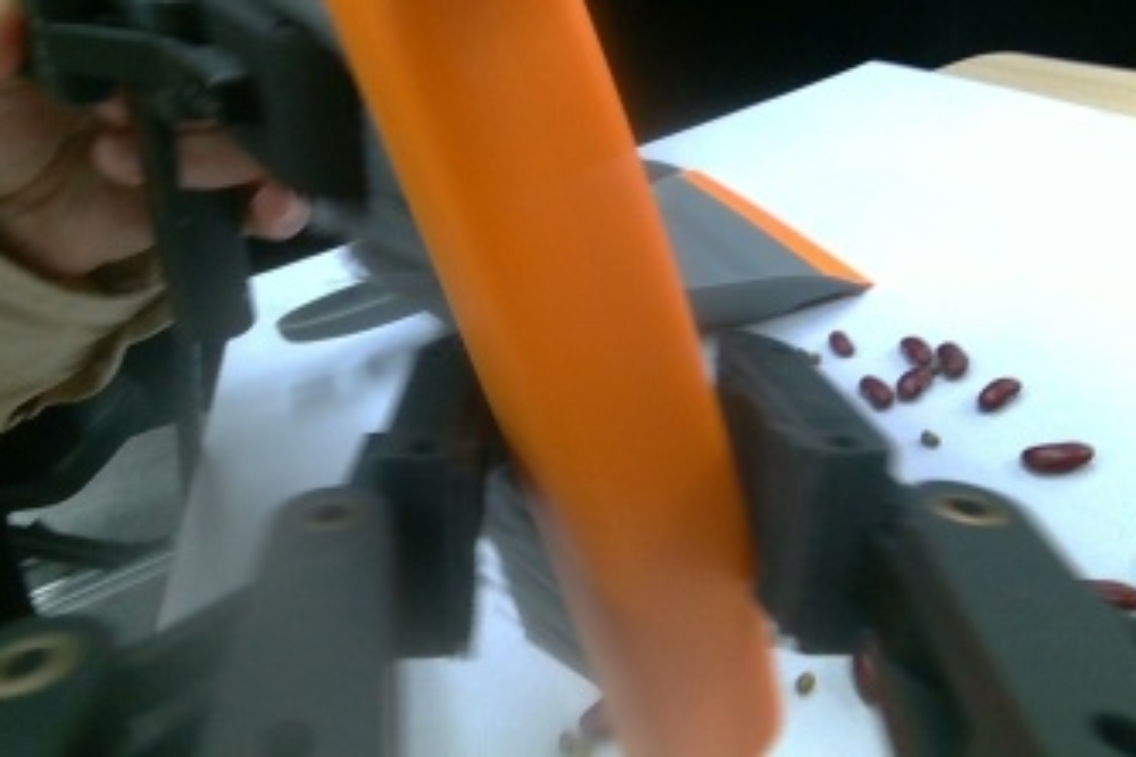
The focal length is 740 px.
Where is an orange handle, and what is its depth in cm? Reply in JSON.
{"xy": [462, 25], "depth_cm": 7.1}
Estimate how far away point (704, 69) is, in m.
0.89
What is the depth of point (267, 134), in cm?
8.9
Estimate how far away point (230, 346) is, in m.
0.43
